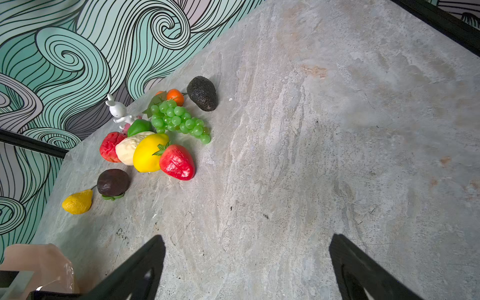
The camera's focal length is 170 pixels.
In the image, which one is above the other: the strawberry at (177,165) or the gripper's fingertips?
the strawberry at (177,165)

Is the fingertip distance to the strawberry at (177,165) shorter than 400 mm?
yes

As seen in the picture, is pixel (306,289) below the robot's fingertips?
yes

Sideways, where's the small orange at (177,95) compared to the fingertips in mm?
left: 167 mm

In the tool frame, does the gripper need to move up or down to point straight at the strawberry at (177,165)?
down

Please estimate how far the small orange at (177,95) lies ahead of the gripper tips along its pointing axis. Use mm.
about 369 mm

